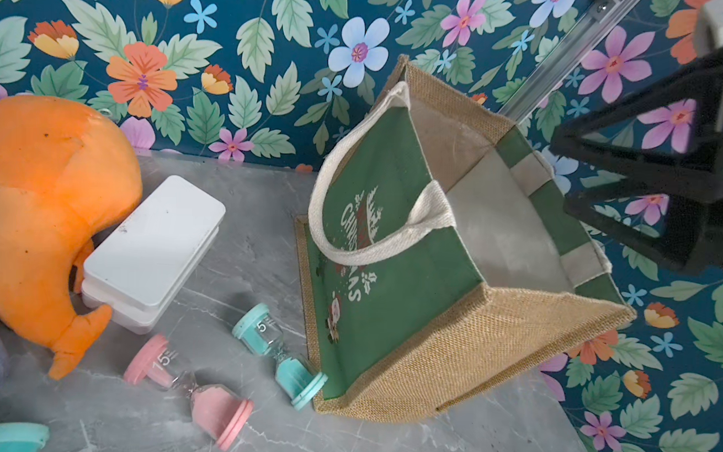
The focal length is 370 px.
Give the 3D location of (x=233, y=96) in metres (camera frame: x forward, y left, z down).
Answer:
(0.468, 0.162, -0.149)

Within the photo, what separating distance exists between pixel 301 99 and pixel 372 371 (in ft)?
1.154

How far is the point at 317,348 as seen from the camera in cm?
41.1

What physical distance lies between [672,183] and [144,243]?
14.57 inches

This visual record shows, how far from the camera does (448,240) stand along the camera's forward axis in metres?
0.260

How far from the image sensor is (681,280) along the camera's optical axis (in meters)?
0.560

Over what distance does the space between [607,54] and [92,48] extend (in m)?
0.697

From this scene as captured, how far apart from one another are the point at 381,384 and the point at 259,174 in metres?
0.327

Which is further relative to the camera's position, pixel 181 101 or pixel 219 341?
pixel 181 101

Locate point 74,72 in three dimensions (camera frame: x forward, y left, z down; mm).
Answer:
(372, 293, -146)

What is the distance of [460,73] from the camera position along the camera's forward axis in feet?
1.971

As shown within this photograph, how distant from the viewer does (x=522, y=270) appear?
1.353ft

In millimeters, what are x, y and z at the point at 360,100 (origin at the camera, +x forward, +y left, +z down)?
(557, 4, -167)

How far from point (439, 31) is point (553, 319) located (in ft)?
1.259

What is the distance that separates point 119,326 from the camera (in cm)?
31.3

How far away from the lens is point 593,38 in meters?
0.623

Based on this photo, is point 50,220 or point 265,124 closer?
point 50,220

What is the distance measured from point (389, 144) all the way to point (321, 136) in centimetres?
26.0

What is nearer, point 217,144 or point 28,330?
point 28,330

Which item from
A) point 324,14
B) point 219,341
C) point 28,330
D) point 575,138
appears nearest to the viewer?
point 575,138

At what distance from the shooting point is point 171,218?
346 mm

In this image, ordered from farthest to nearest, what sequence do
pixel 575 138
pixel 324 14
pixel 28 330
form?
pixel 324 14
pixel 28 330
pixel 575 138

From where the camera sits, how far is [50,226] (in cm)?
27.2
